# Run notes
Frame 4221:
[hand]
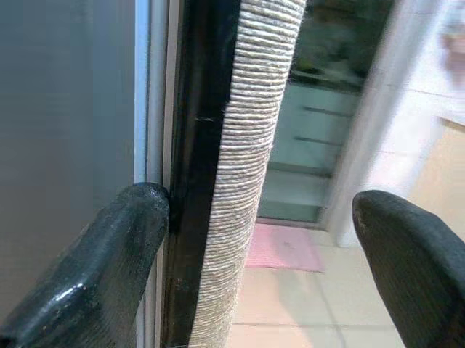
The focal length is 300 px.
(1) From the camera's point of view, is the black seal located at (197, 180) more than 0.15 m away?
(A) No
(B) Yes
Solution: A
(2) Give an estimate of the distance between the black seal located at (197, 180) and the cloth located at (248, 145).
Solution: 0.018 m
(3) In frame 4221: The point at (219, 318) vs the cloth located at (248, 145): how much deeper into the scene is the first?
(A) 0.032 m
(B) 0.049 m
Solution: A
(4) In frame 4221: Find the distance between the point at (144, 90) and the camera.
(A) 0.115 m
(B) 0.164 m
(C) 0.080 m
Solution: C
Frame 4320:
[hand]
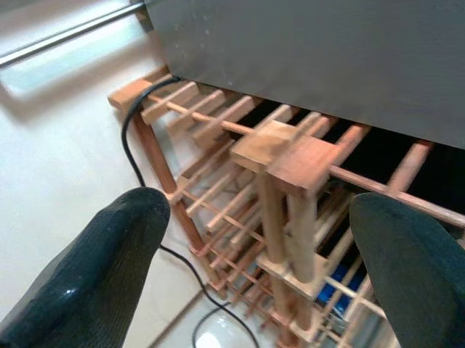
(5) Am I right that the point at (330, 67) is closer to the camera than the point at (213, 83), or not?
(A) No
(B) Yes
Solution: B
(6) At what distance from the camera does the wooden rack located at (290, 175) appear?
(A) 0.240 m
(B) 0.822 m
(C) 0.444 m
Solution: A
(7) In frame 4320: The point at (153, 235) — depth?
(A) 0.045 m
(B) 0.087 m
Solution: B
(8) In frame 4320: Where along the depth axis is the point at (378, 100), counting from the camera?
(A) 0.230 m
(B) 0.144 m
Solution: A
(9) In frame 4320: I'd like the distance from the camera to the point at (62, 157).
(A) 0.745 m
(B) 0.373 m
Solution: B
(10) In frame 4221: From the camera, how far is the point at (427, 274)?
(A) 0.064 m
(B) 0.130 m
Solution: A
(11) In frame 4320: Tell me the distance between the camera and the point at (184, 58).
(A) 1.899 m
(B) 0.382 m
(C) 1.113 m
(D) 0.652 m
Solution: B
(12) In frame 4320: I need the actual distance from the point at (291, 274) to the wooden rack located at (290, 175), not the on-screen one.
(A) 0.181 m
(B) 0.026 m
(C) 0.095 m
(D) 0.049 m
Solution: A
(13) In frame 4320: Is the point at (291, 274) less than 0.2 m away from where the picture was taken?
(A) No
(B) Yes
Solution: A
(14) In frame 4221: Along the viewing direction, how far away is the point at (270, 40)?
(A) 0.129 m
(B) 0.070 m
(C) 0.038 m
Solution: B
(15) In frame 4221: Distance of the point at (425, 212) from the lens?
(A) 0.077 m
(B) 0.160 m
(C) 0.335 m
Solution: A
